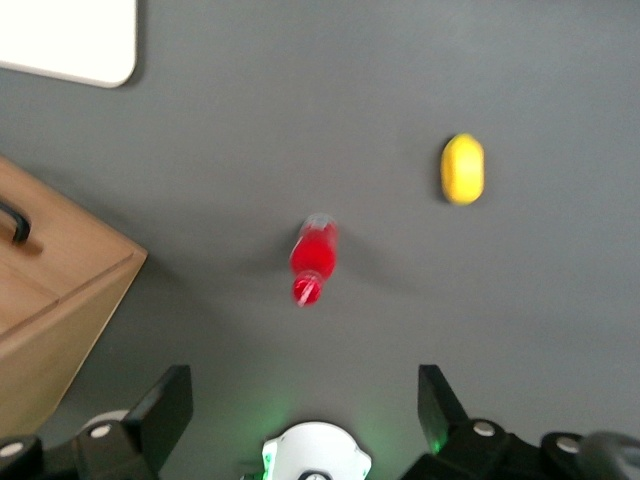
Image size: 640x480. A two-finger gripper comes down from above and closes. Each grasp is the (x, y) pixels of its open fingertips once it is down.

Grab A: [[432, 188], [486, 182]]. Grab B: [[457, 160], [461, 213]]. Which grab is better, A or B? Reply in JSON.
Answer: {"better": "A", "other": "finger_hits_object"}

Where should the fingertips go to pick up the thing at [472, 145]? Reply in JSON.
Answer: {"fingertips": [[426, 171], [491, 170]]}

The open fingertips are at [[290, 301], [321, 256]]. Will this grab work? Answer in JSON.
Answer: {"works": true}

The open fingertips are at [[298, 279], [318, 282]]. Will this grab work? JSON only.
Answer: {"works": false, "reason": "too_narrow"}

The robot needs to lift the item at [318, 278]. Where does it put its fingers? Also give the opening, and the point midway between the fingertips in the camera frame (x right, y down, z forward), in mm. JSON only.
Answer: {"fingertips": [[284, 276], [331, 284]], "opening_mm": 50, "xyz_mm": [-17, 42, 404]}

